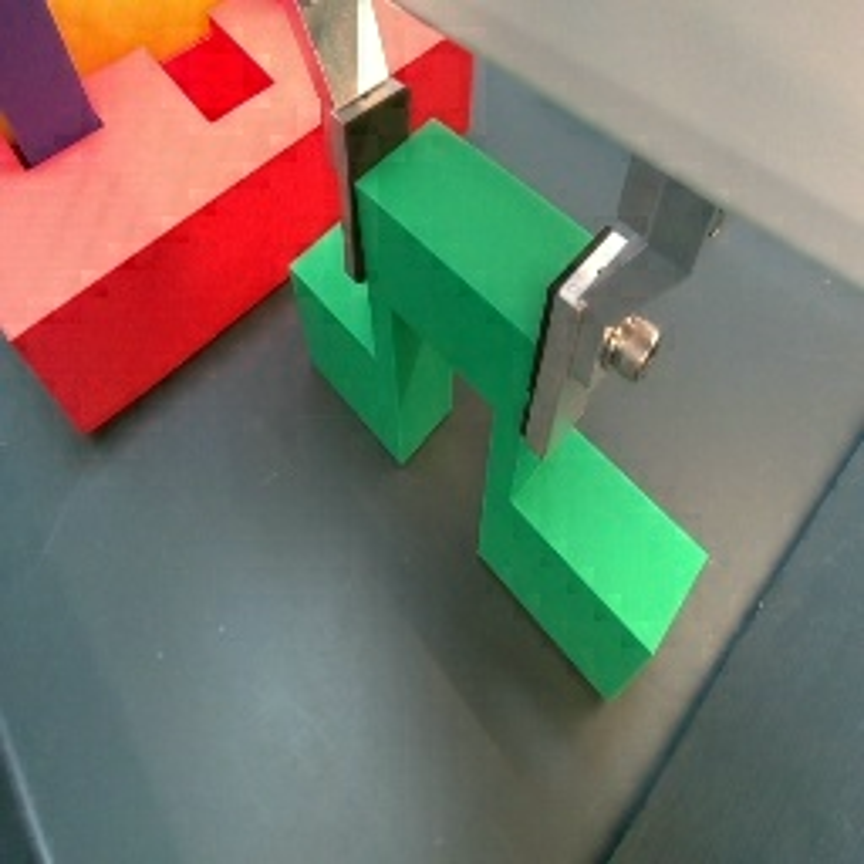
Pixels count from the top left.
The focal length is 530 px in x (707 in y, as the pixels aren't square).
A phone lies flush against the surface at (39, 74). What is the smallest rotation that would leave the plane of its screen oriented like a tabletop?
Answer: ~90°
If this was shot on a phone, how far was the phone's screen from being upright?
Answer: ~58°
